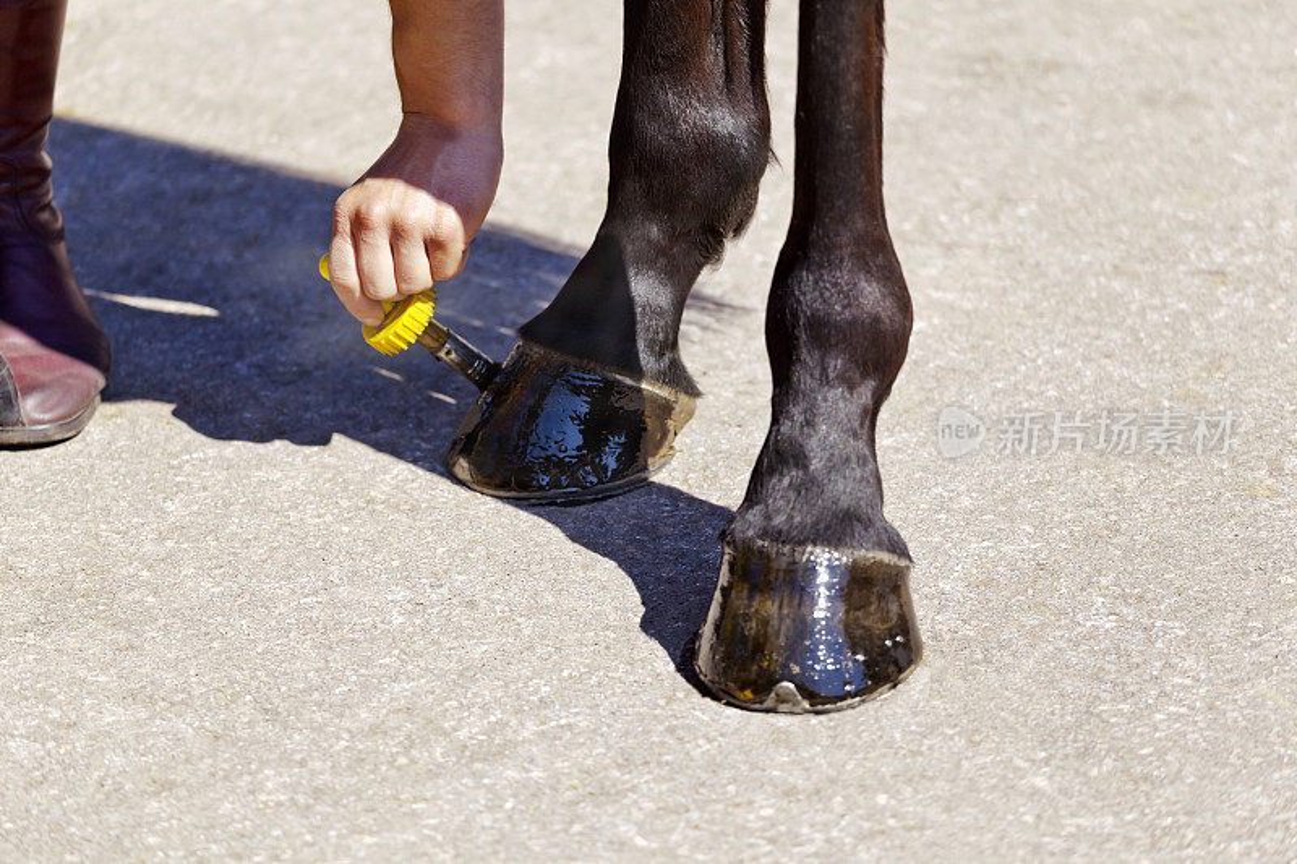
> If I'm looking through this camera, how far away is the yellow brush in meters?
1.50 m
